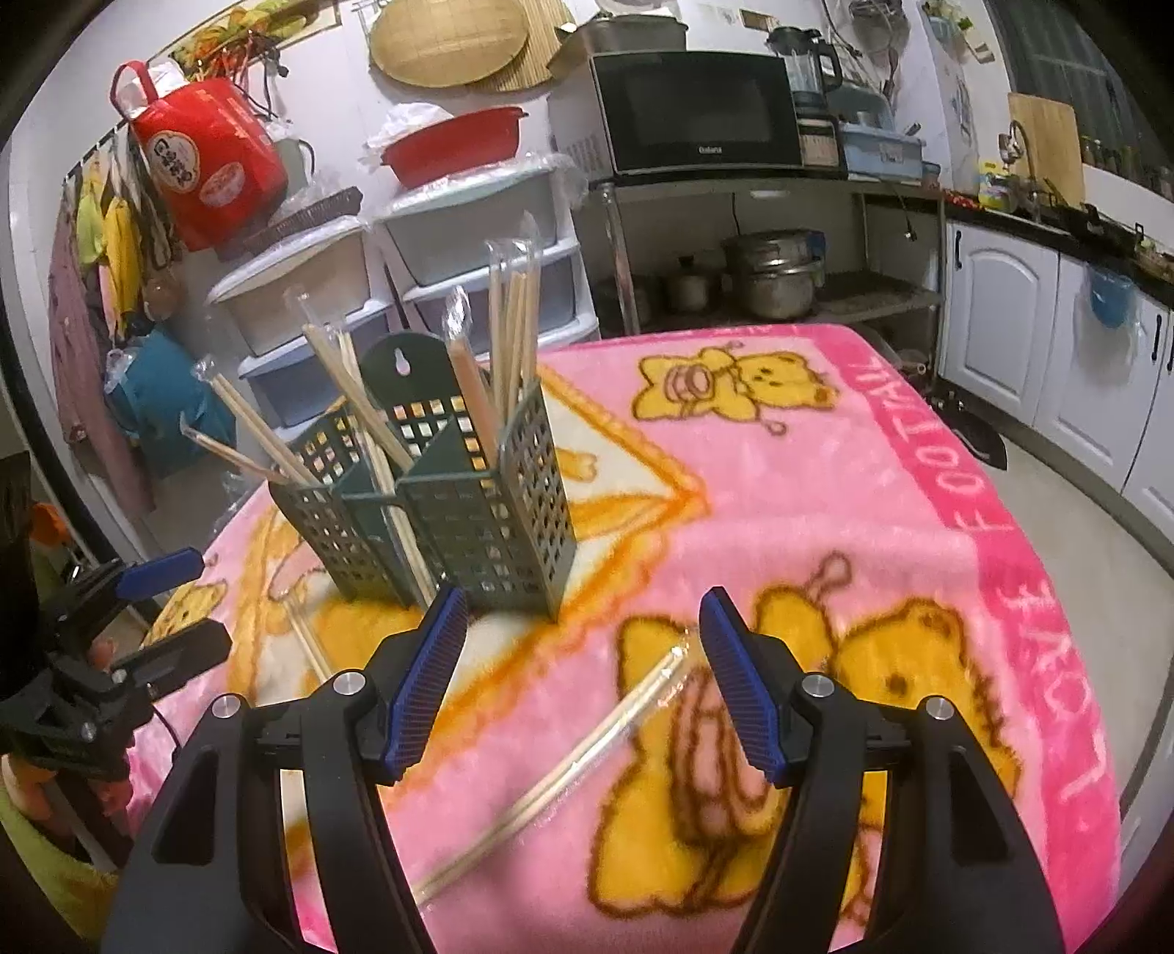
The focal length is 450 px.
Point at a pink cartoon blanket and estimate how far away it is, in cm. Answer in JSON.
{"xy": [772, 465], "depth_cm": 32.4}
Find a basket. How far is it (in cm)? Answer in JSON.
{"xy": [495, 528], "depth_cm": 22.0}
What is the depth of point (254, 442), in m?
1.010
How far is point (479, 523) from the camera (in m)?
0.221
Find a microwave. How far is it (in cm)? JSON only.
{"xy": [666, 111], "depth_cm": 60.0}
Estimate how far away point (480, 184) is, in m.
0.605
